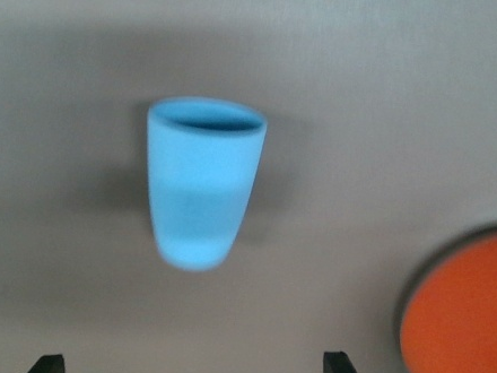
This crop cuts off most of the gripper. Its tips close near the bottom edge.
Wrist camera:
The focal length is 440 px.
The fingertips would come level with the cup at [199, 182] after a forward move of 11.3 centimetres.
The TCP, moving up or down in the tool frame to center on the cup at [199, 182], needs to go 5.8 centimetres up.
